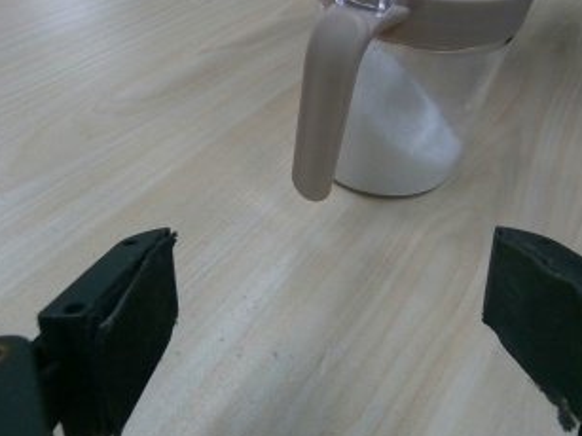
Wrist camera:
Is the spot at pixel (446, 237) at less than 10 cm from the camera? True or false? false
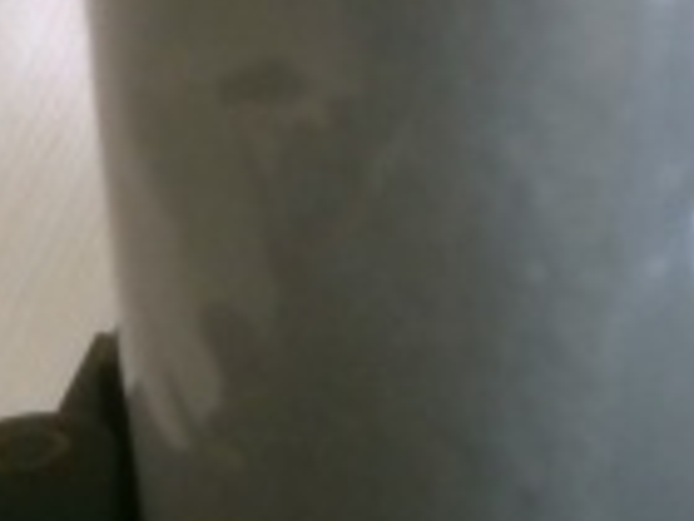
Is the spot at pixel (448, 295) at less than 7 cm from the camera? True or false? true
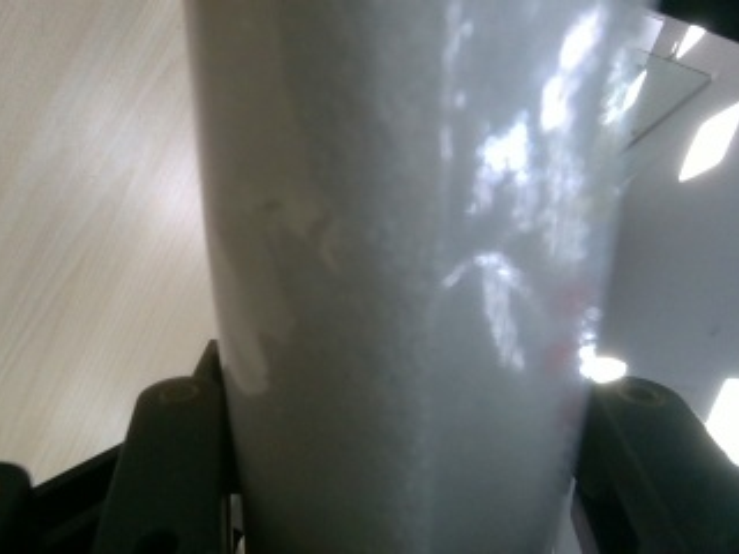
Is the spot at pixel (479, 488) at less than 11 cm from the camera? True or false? true
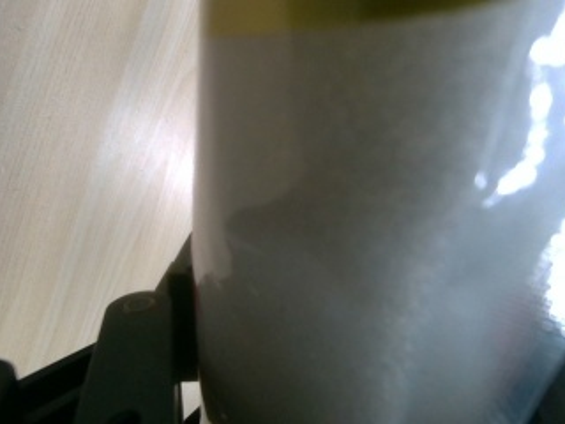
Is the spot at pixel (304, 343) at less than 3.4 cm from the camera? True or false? false
